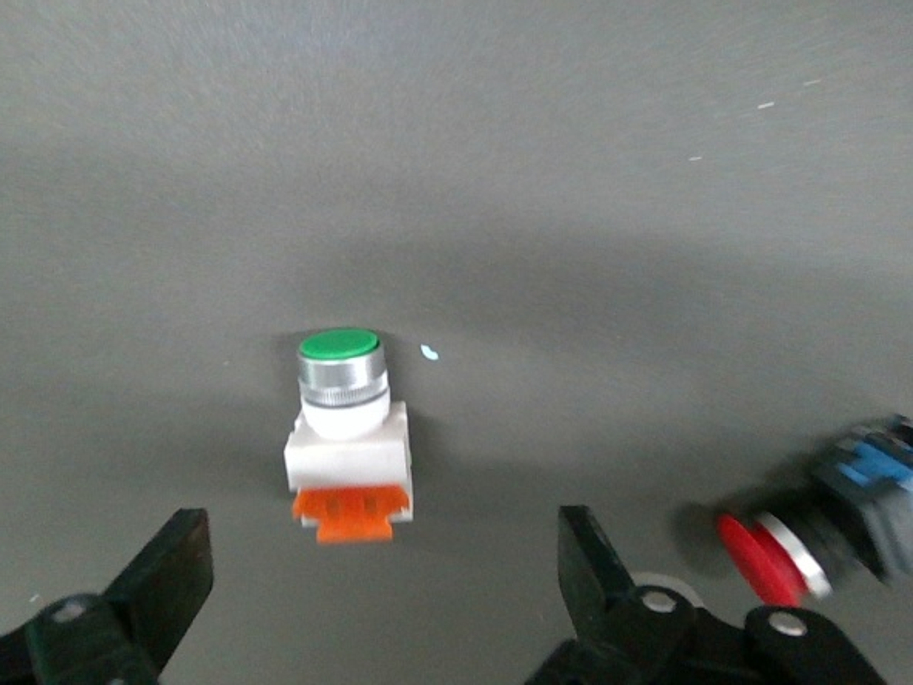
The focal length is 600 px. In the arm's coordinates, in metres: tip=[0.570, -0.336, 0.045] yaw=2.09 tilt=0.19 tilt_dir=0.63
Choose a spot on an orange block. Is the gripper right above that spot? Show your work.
Orange block: at (352, 514)
Spot straight below the gripper: (389, 502)
Offset right in the picture ≈ -0.011 m
Offset up in the picture ≈ -0.004 m
Picture right, in the arm's axes = (cos(yaw), sin(yaw)) = (cos(2.09), sin(2.09)) = (-0.496, 0.868)
Picture up, in the arm's axes = (-sin(yaw), cos(yaw)) = (-0.868, -0.496)
Move = offset right × picture right + offset up × picture up = -0.011 × (-0.496, 0.868) + (-0.004) × (-0.868, -0.496) = (0.009, -0.008) m
New position = tip + move = (0.570, -0.336) + (0.009, -0.008) = (0.579, -0.344) m
Distance to move = √(0.009² + (-0.008)²) = 0.012 m
Lined up (within 0.02 m)? 0.012 < 0.02, so yes
